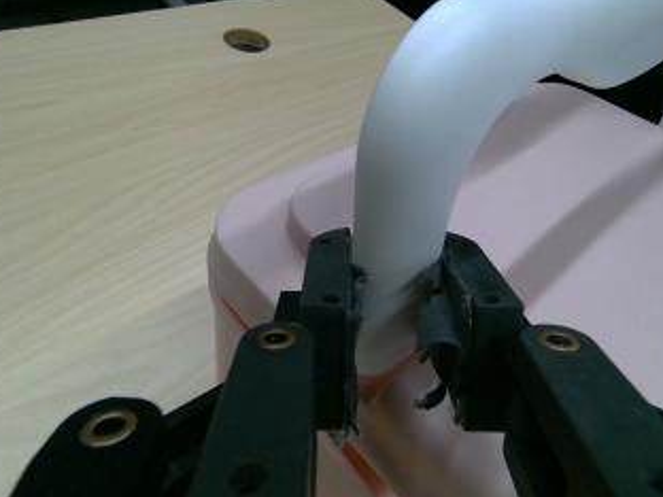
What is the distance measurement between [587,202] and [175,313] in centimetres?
23.0

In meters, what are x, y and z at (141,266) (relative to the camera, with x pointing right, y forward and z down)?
(-0.121, 0.300, 0.012)

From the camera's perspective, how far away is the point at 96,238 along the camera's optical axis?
30.6 centimetres

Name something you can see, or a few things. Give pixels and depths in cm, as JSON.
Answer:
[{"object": "pink lid", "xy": [621, 255], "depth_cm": 15.2}, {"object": "handle", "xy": [453, 128], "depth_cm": 8.0}]

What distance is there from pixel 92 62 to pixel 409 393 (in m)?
0.446

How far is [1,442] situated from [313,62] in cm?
42.5

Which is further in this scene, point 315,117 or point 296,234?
point 315,117

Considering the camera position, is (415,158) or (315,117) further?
(315,117)

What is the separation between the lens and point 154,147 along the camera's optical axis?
1.210ft

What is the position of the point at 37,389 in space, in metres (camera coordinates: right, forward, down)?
(-0.151, 0.243, 0.073)

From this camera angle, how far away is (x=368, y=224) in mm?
90

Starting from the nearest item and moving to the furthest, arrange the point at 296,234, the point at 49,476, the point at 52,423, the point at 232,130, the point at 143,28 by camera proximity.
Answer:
the point at 49,476 → the point at 296,234 → the point at 52,423 → the point at 232,130 → the point at 143,28

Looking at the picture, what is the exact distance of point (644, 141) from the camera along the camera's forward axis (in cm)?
19.9

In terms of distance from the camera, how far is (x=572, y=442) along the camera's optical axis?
0.054m

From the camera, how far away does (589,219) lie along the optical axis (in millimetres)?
166

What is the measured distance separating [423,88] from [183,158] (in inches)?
12.69

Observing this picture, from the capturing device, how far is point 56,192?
322mm

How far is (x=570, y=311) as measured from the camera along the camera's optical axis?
0.395ft
